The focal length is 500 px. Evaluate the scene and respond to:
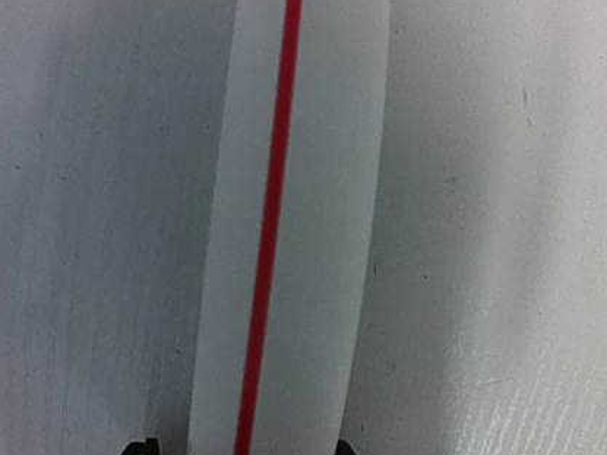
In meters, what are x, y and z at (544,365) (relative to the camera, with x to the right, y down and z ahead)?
(0.051, 0.029, 0.095)

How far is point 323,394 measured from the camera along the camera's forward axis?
8.0 cm

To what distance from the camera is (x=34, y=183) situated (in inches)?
3.47

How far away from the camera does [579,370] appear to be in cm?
9.5

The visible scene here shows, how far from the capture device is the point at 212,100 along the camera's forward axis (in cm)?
8.8

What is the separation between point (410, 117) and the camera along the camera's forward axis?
0.295 ft

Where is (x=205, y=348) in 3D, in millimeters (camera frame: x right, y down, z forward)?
(-16, 20, 80)

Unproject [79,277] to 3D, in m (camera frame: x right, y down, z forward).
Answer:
(-0.043, 0.010, 0.090)

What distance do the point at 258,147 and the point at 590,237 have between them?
71mm

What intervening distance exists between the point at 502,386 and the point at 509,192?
39mm

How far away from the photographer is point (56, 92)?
87 millimetres

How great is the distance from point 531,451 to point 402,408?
34 millimetres

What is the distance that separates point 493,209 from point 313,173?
0.04m

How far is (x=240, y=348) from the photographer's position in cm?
7.7

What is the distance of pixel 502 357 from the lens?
0.308ft

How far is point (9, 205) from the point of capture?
88 millimetres

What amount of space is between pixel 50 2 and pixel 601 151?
0.390 ft

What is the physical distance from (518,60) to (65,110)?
0.296 feet
